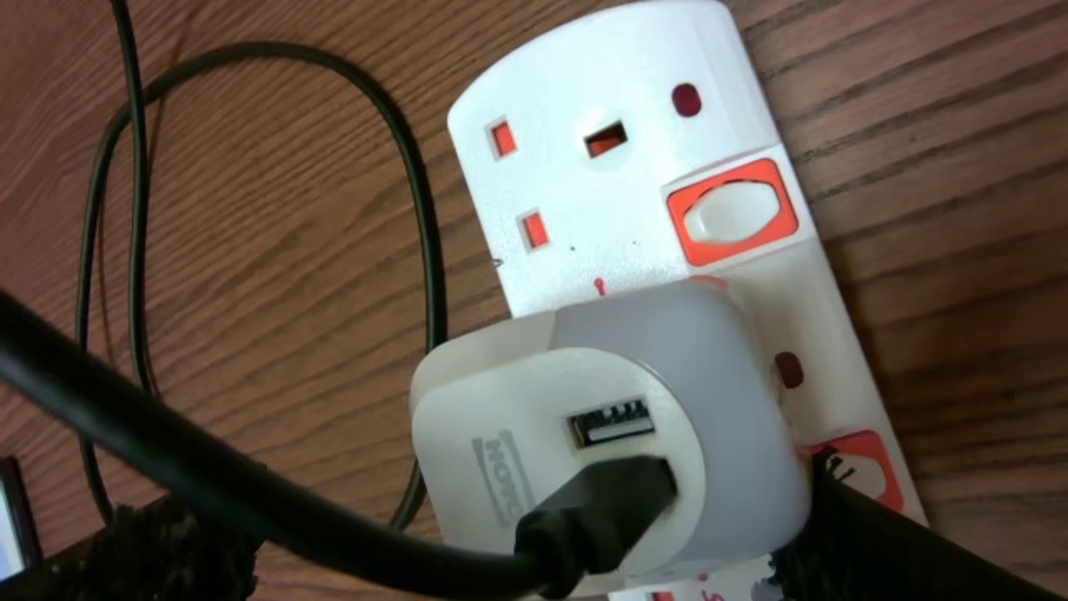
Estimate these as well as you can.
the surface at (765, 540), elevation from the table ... 5 cm
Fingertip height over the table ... 5 cm
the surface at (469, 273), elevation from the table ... 0 cm
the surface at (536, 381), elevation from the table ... 6 cm
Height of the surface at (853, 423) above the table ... 2 cm
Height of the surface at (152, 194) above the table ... 0 cm
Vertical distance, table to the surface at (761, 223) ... 2 cm
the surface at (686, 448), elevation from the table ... 6 cm
